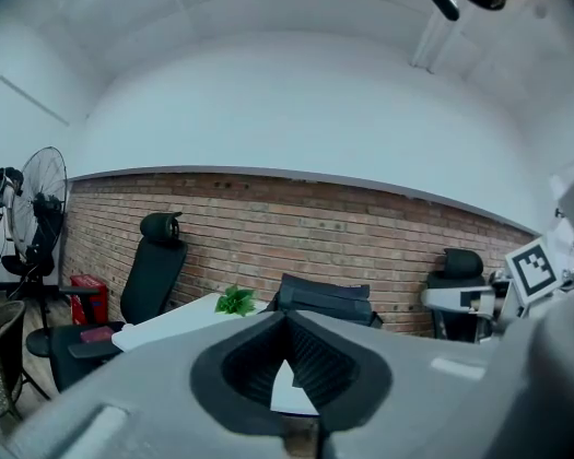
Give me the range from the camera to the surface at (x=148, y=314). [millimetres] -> 576 mm
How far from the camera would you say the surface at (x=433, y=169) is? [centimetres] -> 71.6 cm
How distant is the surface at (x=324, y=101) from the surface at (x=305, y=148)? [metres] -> 0.355 m
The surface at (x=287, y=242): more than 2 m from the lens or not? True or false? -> false
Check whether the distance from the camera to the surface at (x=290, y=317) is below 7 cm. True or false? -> false
